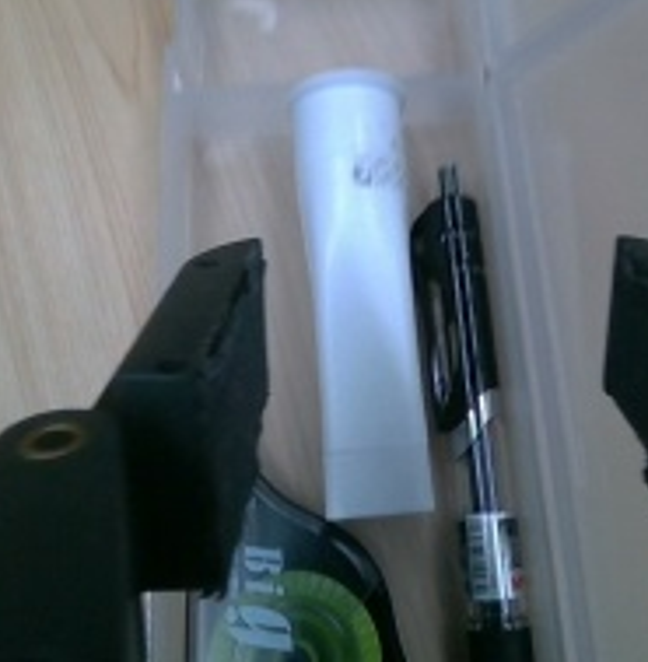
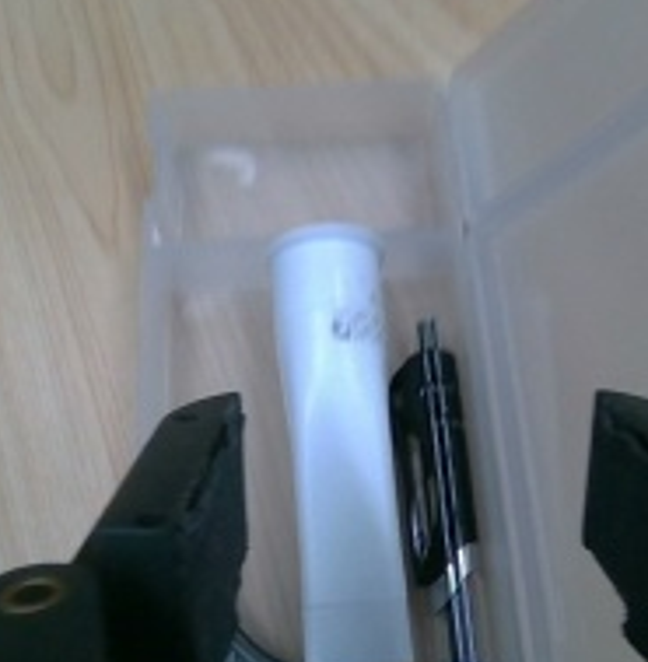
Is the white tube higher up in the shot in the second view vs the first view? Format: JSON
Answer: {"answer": "no"}
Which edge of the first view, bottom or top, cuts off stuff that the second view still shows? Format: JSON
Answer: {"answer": "top"}
